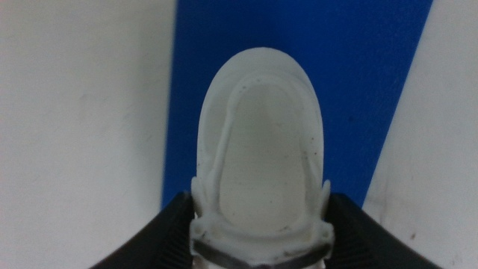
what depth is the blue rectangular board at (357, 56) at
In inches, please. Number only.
5.4
